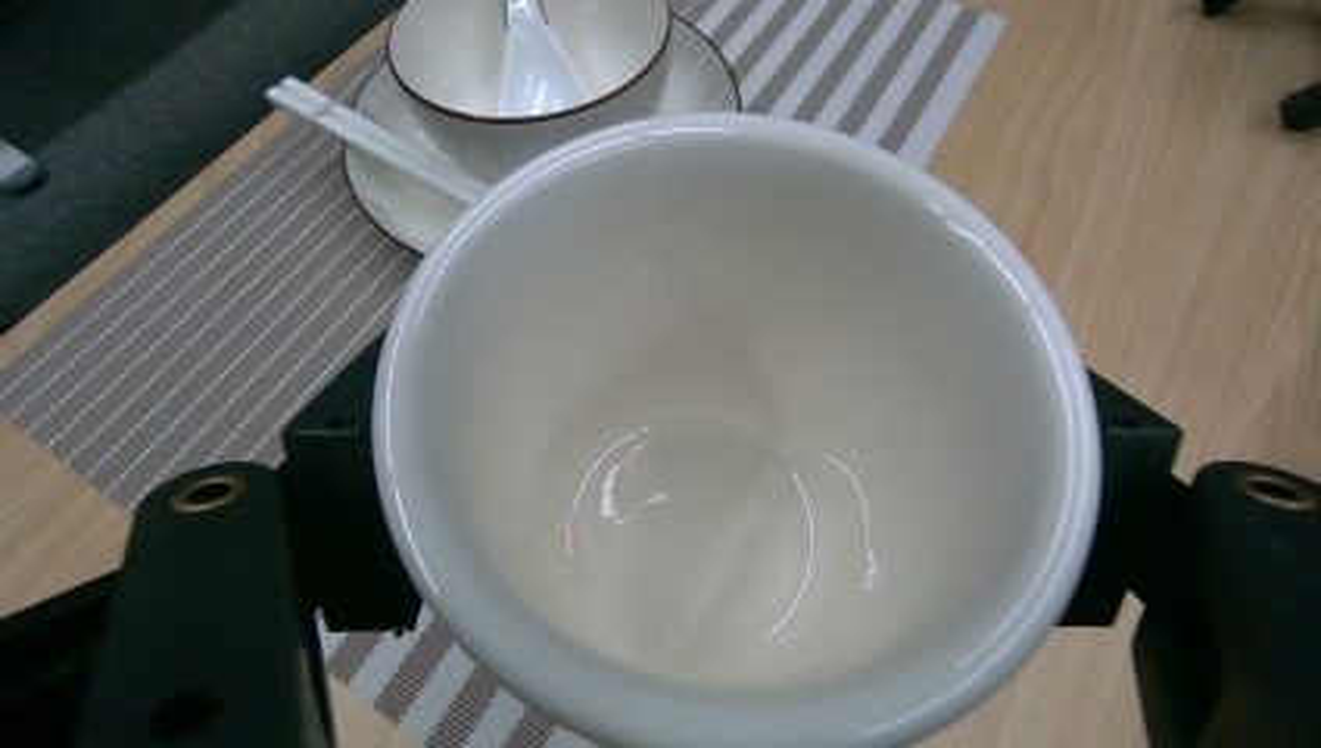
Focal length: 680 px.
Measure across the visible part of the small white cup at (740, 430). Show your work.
True size ≈ 7.4 cm
Endpoints: (375, 430), (1095, 430)
Size in the image = 1095 - 375 = 720 px
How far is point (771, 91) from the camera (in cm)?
35.4
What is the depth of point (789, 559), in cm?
9.6
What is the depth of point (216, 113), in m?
1.293
